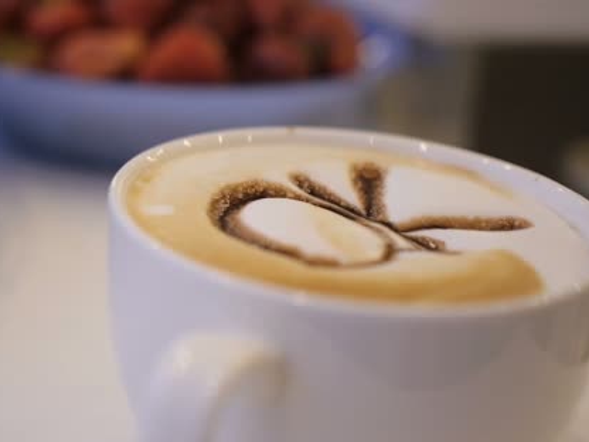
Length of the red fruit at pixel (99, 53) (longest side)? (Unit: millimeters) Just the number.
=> 28
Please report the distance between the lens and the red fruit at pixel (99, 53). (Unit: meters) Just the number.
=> 0.40
